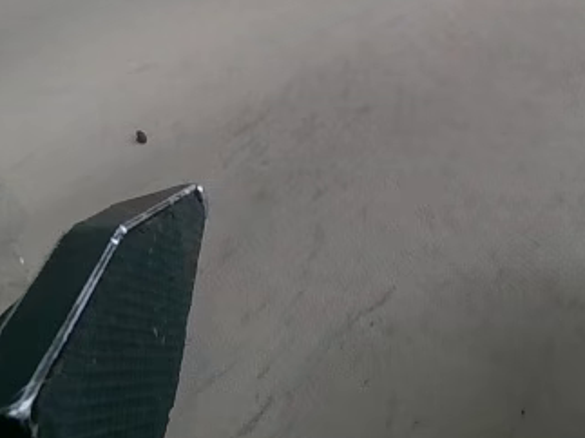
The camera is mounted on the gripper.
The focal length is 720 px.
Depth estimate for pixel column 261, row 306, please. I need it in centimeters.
approximately 11.4cm
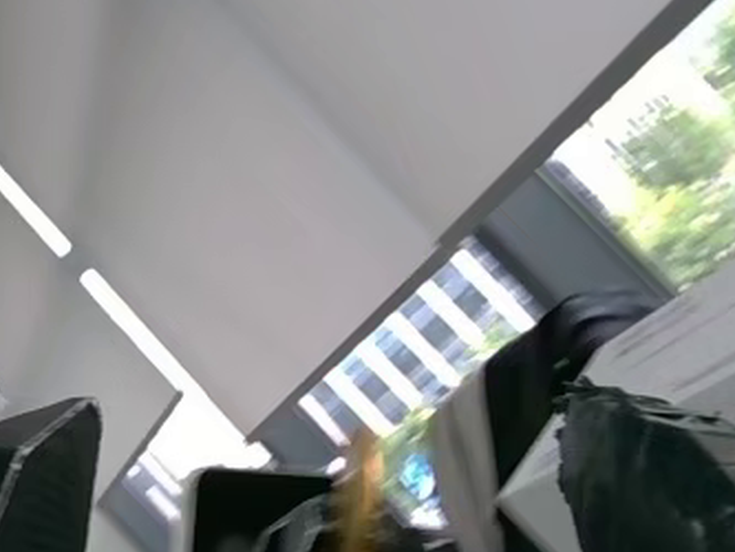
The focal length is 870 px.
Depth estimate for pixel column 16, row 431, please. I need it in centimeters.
approximately 7.9cm
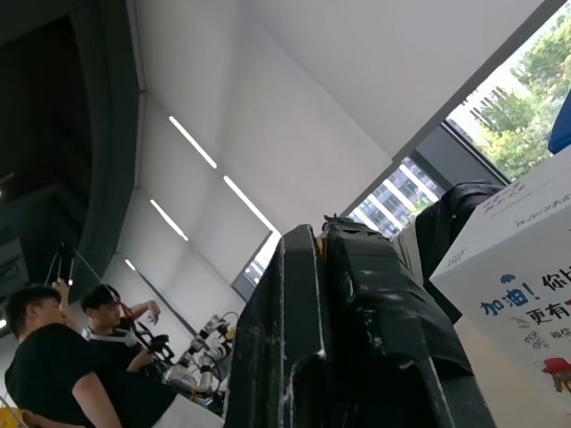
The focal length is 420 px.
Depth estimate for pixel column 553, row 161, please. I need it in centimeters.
approximately 32.4cm
